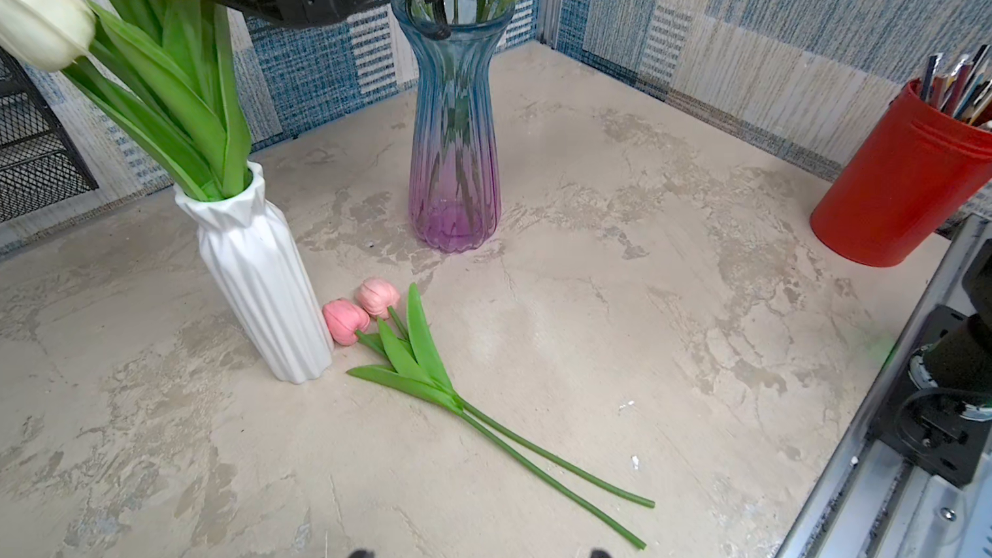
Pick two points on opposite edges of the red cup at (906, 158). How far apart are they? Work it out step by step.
True size ≈ 11.4 cm
Edge pixels: (875, 127), (957, 209)
Apparent size = √((957 − 875)² + (209 − 127)²) = 116 px
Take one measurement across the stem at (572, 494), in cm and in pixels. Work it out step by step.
True size ≈ 17.2 cm
Edge pixels: (458, 413), (645, 547)
Apparent size = √((645 − 458)² + (547 − 413)²) = 230 px
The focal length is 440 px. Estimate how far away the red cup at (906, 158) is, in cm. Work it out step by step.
Distance from the camera = focal length × true size ÷ apparent size = 440 × 11.4 ÷ 116 = 43.2 cm
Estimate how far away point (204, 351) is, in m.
0.416
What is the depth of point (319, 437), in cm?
36.8
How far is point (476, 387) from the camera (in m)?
0.401
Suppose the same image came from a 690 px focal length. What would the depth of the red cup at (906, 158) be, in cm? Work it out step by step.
Distance from the camera = focal length × true size ÷ apparent size = 690 × 11.4 ÷ 116 = 67.8 cm
